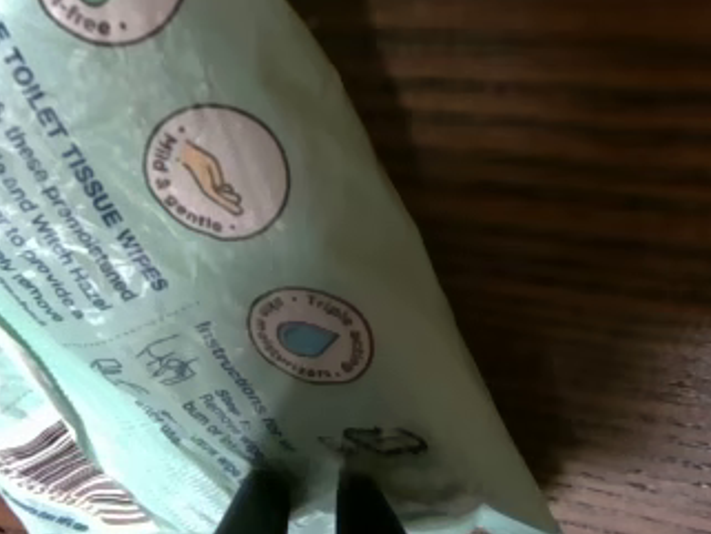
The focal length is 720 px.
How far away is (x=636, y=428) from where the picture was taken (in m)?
0.086

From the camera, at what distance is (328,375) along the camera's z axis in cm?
7.6

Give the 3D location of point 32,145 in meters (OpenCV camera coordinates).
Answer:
(-0.029, -0.011, 0.064)

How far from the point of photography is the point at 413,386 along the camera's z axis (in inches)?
3.02

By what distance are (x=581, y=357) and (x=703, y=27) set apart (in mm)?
38

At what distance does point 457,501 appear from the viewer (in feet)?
0.282

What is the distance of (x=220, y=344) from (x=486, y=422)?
3.1 centimetres

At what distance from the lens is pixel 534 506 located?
0.089m

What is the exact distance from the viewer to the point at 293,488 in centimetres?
8.9

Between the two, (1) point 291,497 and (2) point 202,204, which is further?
(1) point 291,497

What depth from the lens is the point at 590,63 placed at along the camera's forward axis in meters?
0.068

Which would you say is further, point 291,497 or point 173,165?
point 291,497

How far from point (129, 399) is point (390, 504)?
0.109 ft

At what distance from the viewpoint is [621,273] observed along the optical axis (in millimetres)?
78

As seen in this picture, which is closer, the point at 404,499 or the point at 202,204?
the point at 202,204

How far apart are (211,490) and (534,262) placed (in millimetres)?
50

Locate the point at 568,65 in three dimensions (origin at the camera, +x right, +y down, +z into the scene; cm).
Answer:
(2.0, -1.9, 6.9)

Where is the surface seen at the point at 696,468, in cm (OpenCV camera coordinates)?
(4.0, 2.4, 8.6)

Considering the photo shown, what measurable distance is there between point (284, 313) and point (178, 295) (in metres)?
0.011

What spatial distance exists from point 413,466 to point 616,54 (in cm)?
4.9

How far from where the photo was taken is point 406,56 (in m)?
0.074
